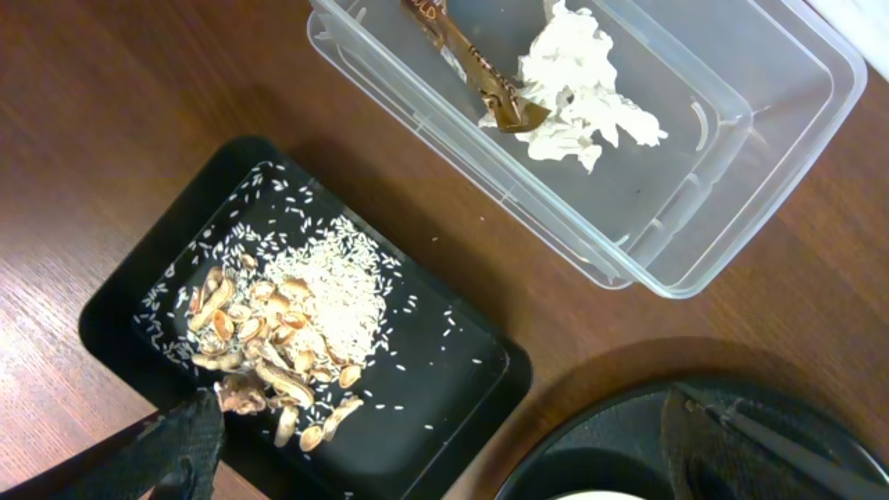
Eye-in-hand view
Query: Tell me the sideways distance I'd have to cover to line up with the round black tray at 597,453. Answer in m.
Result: 0.118 m to the right
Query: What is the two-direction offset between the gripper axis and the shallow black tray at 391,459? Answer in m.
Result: 0.042 m to the left, 0.221 m down
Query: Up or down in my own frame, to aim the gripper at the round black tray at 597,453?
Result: down
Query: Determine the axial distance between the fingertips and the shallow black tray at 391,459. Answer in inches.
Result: 6.6 in
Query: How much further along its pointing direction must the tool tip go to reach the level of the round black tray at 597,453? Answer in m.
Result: 0.173 m
